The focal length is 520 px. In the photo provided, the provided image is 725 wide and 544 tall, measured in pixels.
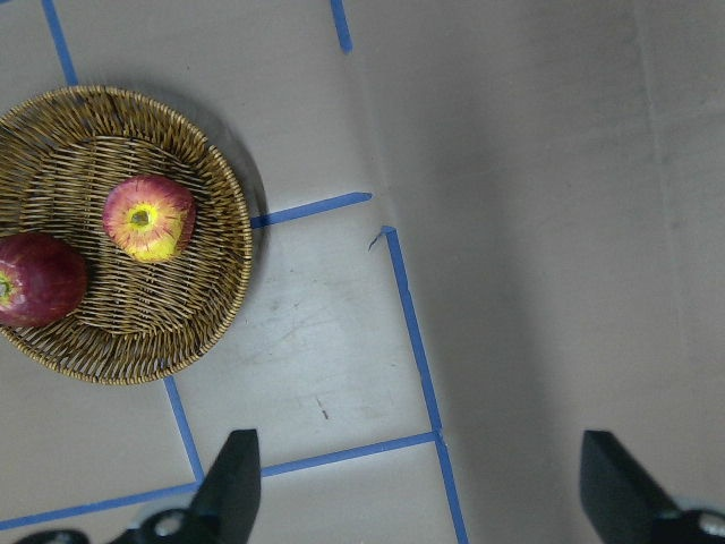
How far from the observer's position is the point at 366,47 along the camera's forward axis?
43.6cm

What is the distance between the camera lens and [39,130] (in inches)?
16.85

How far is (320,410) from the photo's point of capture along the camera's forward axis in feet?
1.606

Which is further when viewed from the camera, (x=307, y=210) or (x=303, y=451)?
(x=303, y=451)

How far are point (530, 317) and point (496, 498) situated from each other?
7.06 inches

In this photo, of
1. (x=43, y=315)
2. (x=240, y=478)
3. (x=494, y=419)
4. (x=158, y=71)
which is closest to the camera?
(x=240, y=478)

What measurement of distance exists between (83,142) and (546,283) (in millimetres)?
418

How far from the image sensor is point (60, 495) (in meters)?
0.510

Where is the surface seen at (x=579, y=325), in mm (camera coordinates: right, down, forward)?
(191, 49, 472)

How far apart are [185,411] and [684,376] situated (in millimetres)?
464

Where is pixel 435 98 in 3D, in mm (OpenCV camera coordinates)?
(57, -146, 442)

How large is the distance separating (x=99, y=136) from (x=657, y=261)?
0.493 metres

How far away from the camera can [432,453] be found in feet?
1.624

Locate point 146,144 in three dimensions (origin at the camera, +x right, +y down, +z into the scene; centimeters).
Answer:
(-18.8, -10.8, 44.5)

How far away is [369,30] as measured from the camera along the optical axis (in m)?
0.434

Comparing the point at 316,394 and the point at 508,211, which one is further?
the point at 316,394

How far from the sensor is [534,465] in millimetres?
495

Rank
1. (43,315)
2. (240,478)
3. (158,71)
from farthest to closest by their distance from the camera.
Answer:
(158,71), (43,315), (240,478)

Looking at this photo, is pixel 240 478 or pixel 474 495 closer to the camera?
pixel 240 478

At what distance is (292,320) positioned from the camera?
0.476m

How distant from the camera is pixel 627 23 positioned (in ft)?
1.414

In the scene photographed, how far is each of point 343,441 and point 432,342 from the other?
126 mm

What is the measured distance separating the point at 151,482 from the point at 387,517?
23.1 centimetres
